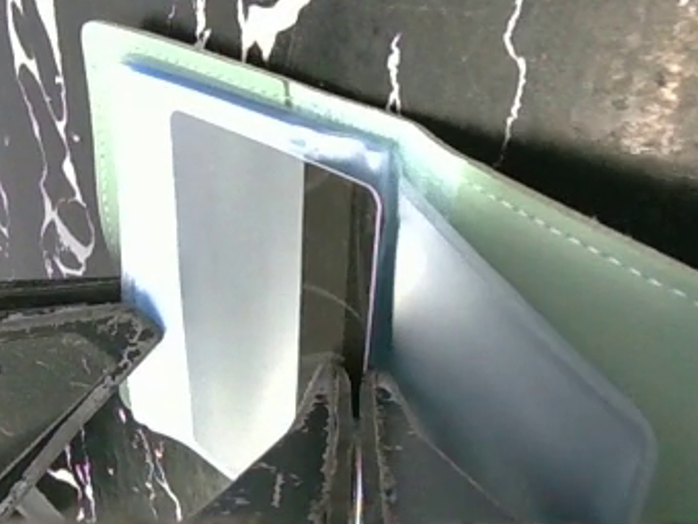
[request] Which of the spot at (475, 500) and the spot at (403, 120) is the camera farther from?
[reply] The spot at (403, 120).
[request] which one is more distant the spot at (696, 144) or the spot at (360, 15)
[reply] The spot at (360, 15).
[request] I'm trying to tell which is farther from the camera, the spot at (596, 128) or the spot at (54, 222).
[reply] The spot at (54, 222).
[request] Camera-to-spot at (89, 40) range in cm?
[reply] 18.7 centimetres.
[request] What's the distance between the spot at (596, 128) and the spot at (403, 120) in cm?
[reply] 3.3 centimetres.
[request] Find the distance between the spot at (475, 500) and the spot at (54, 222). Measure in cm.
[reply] 17.6 centimetres.
